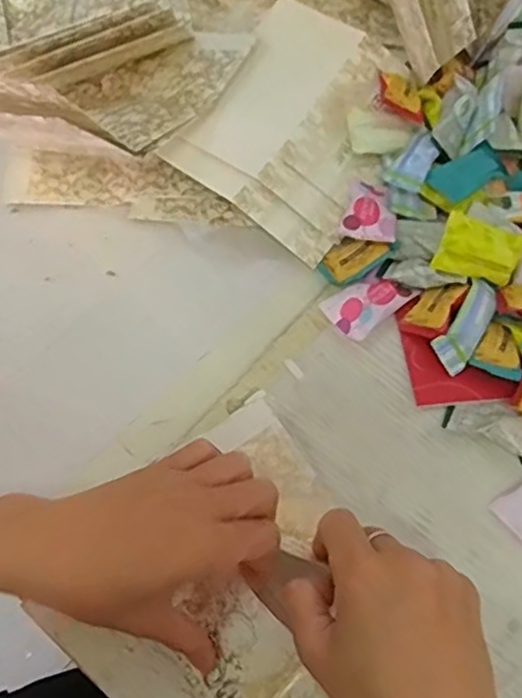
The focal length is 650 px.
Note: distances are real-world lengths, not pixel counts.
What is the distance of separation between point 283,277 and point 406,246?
0.09 m

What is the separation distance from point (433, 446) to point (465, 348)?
0.07 m

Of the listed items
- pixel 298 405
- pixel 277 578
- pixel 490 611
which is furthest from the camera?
pixel 298 405

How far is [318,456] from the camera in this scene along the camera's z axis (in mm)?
411

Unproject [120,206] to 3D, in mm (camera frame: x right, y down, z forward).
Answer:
(-106, -106, 503)

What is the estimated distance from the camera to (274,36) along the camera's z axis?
1.705ft

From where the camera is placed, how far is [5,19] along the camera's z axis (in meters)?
0.60

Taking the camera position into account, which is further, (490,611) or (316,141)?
(316,141)

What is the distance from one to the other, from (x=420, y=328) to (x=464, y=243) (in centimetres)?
6.0

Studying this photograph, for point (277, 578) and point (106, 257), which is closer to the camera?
point (277, 578)

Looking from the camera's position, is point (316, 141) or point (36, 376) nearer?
point (36, 376)

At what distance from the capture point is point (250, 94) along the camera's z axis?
496 millimetres

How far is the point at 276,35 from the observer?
0.52m

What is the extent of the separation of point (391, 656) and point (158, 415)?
0.717 feet

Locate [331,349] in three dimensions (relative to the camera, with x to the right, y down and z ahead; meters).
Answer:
(0.047, 0.001, 0.444)

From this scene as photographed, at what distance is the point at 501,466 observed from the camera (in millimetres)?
401

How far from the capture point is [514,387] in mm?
422

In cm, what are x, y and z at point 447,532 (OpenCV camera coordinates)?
(11.2, 11.1, 38.8)

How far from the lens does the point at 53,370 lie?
44.0cm

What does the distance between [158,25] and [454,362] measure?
31.4 centimetres

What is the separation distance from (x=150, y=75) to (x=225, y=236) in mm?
151

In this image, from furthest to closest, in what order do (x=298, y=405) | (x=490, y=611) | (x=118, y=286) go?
1. (x=118, y=286)
2. (x=298, y=405)
3. (x=490, y=611)

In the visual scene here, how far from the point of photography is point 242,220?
499 mm
